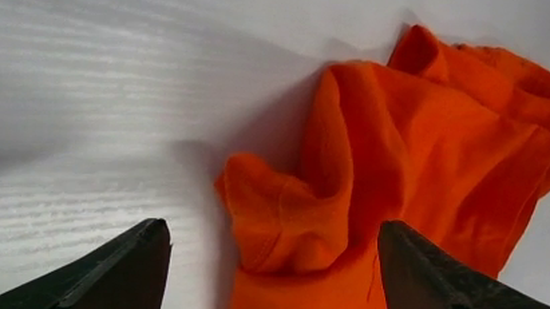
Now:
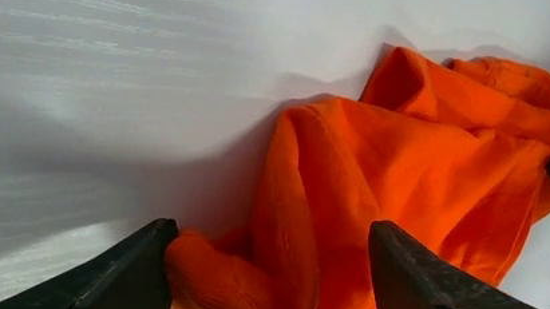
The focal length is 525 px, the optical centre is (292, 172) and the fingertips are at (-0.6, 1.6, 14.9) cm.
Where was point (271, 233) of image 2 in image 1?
[317, 164]
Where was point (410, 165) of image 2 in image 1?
[431, 125]
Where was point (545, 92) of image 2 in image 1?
[541, 85]
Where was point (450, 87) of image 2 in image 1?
[459, 64]
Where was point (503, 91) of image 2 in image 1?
[504, 75]
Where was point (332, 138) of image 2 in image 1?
[368, 90]
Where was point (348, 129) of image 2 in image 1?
[380, 89]
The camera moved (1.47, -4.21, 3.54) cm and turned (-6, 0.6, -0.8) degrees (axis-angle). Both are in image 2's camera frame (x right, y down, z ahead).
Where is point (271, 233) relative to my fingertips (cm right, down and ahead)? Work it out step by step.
Match in image 1: (317, 164)
Lens distortion: small
With the camera's turn undone = (317, 164) rotated by (6, -0.6, 0.8) degrees = (312, 109)
Parallax in y = 109 - 233 = -124 px
Pixels from centre = 109 - 172 = -63 px
Depth = (focal length * move down - pixels from centre * move ahead) / parallax = (525 * (-4.21) - (-63) * 3.54) / (-124) = (-2210.25 - (-223.02)) / (-124) = -1987.23 / (-124) = 16.0 cm
Right of the camera = (x - centre x) * depth / focal length = (271 - 292) * 16.0 / 525 = -0.6 cm
Down from the camera = (y - centre y) * depth / focal length = (233 - 172) * 16.0 / 525 = 1.9 cm
Offset = (right, down, depth) - fingertips = (-0.6, 1.9, 16.0) - (-0.6, 1.6, 14.9) = (0.0, 0.3, 1.1) cm
Between the fingers? yes
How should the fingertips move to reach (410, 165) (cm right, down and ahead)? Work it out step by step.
Match in image 1: (431, 125)
Lens distortion: small
With the camera's turn undone = (431, 125) rotated by (6, -0.6, 0.8) degrees = (428, 71)
Parallax in y = 71 - 165 = -94 px
Pixels from centre = 71 - 172 = -101 px
Depth = (focal length * move down - pixels from centre * move ahead) / parallax = (525 * (-4.21) - (-101) * 3.54) / (-94) = (-2210.25 - (-357.54)) / (-94) = -1852.71 / (-94) = 19.7 cm
Right of the camera = (x - centre x) * depth / focal length = (410 - 292) * 19.7 / 525 = 4.4 cm
Down from the camera = (y - centre y) * depth / focal length = (165 - 172) * 19.7 / 525 = -0.3 cm
Offset = (right, down, depth) - fingertips = (4.4, -0.3, 19.7) - (-0.6, 1.6, 14.9) = (5.0, -1.9, 4.8) cm
Between the fingers? no
